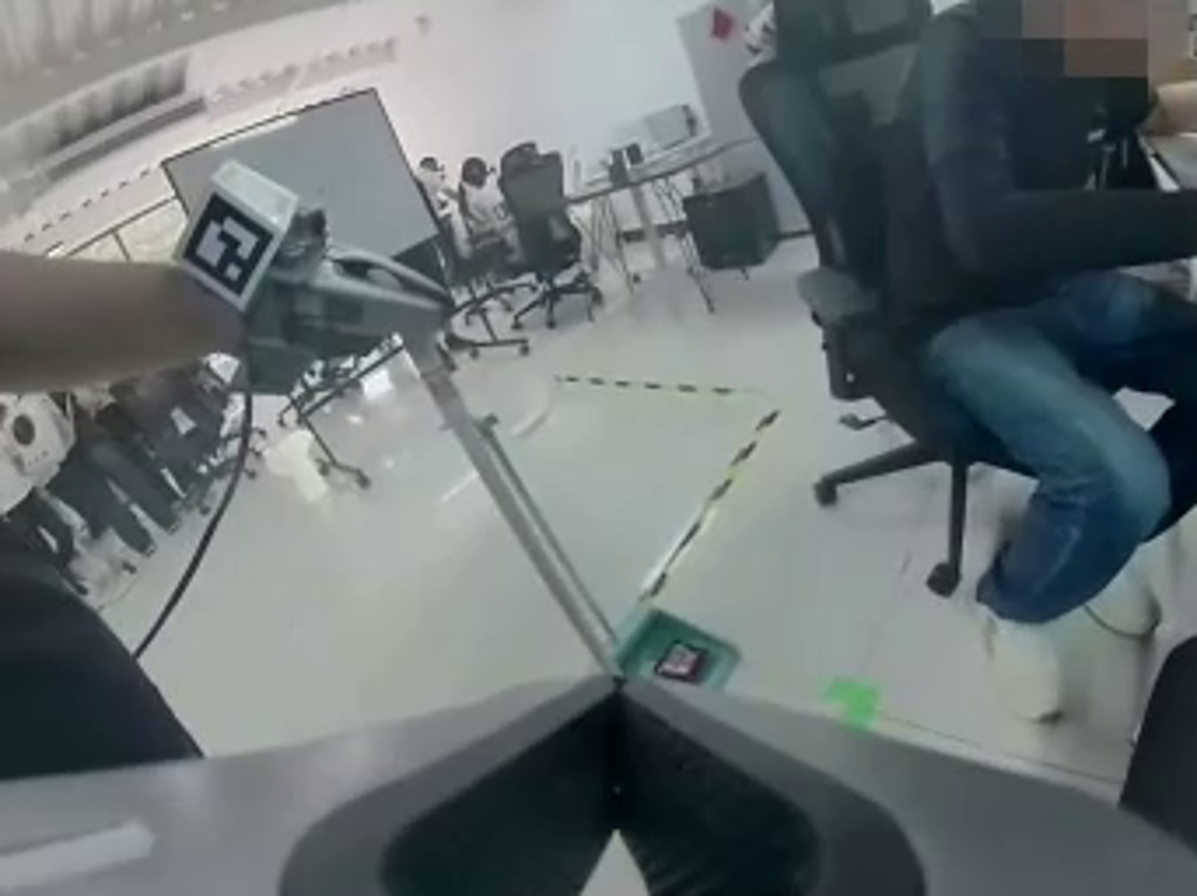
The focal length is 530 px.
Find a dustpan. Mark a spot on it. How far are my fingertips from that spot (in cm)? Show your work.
Where the fingertips would meet: pixel (585, 677), depth ~ 10.7 cm
Dustpan: pixel (677, 656), depth ~ 106.5 cm
Ahead = object depth - fingertip depth = 106.5 - 10.7 = 95.8 cm
Right of the fingertips ~ 13.2 cm
Down from the fingertips ~ 42.9 cm
Straight-line distance = sqrt(ahead**2 + right**2 + down**2) = sqrt(95.8**2 + 13.2**2 + 42.9**2) = 105.8 cm
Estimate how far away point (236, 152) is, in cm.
200.2
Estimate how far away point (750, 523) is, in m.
1.353
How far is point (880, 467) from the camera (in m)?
1.169
